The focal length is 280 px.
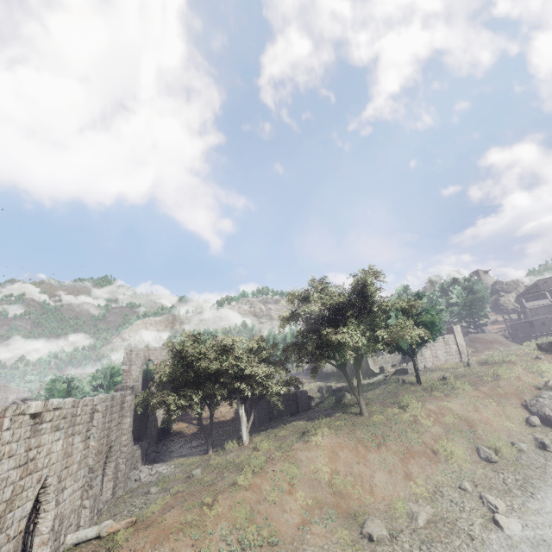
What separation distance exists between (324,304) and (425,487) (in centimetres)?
1280

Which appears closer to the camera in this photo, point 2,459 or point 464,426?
point 2,459

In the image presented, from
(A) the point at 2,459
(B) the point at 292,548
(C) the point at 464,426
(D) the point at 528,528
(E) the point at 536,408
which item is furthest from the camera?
(E) the point at 536,408

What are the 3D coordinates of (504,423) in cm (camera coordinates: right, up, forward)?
(1758, -1136, 2119)

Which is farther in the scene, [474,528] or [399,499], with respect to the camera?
[399,499]

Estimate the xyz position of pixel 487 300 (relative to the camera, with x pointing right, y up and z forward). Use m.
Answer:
(52.70, -6.12, 68.69)

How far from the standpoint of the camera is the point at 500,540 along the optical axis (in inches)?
494

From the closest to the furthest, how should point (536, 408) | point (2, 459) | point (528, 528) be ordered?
point (2, 459)
point (528, 528)
point (536, 408)

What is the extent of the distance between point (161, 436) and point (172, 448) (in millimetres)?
4795

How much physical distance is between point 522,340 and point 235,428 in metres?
49.1

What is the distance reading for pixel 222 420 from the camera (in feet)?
118

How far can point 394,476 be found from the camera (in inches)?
650

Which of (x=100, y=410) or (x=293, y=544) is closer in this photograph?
(x=293, y=544)

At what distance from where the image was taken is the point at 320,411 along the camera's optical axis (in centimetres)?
2662

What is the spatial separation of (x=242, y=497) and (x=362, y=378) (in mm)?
36946

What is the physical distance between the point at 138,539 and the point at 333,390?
29.6 meters

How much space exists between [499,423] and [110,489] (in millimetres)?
27919

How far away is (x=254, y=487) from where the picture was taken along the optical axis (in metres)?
14.5

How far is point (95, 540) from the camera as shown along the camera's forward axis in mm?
12219

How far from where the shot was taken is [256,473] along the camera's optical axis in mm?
15781

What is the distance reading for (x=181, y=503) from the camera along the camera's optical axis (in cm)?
1402

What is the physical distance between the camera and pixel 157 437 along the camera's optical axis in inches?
1232

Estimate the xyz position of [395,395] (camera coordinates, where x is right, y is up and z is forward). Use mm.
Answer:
(11253, -11253, 26000)
